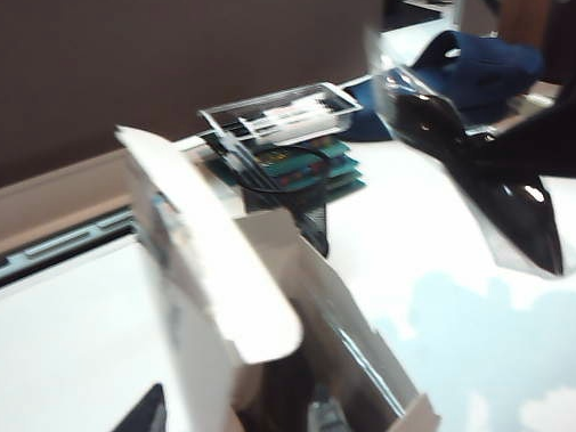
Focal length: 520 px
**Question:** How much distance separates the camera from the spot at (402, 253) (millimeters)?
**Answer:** about 510mm

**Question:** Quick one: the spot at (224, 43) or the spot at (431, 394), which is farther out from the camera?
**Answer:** the spot at (224, 43)

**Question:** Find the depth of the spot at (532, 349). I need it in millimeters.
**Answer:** about 407mm

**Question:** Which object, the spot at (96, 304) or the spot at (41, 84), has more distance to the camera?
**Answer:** the spot at (41, 84)

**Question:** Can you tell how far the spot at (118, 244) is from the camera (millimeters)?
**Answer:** about 553mm

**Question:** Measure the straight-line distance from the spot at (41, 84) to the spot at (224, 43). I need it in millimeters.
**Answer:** about 228mm

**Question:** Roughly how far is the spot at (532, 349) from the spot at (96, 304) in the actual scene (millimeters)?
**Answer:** about 372mm

